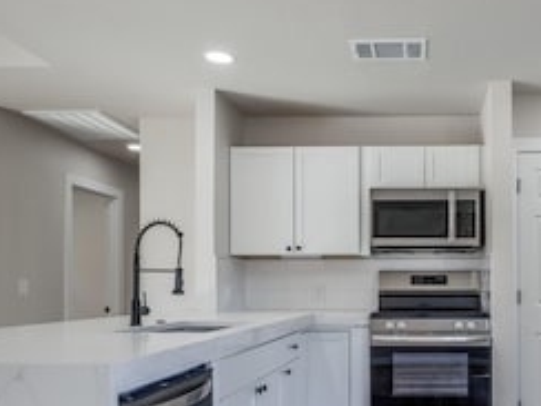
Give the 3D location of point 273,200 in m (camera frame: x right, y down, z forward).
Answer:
(0.06, 0.00, 4.08)

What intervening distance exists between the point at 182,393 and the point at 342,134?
2.98m

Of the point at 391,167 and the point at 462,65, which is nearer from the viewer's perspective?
the point at 462,65

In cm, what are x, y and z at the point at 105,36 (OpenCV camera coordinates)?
(-76, -80, 335)

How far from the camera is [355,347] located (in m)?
3.65

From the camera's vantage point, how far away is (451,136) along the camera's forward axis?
4.18 meters

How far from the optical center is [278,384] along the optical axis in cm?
296

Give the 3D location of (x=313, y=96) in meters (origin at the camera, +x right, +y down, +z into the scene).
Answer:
(0.33, -0.68, 4.00)

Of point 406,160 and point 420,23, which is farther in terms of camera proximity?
point 406,160

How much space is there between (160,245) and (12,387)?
3.38 metres

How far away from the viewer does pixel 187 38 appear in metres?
3.26

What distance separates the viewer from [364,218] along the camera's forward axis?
3.89m

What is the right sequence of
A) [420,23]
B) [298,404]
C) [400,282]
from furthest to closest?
[400,282]
[298,404]
[420,23]

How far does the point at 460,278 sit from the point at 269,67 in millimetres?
1847

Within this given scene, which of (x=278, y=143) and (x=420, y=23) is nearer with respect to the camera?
(x=420, y=23)

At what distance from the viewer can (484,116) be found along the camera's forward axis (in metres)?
3.75

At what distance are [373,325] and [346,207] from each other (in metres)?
0.85

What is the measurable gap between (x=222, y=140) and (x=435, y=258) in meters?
1.63

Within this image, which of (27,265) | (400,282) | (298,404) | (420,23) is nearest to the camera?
(420,23)

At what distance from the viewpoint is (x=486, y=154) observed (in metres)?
3.61

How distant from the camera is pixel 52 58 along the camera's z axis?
374cm

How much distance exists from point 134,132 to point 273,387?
313 centimetres

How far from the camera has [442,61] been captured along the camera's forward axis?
319 cm
